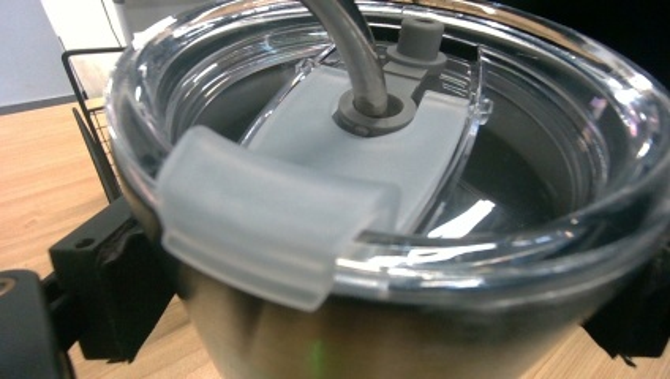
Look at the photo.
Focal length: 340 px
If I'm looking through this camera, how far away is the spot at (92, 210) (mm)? Close to 295 millimetres.
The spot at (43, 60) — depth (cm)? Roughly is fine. About 139 centimetres.
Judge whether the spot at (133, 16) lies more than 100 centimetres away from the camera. yes
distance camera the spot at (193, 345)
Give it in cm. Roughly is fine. The camera is 22 centimetres from the spot at (193, 345).
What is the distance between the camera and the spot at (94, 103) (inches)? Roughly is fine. It's 17 inches away.
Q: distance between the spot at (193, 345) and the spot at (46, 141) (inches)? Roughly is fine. It comes to 12 inches.
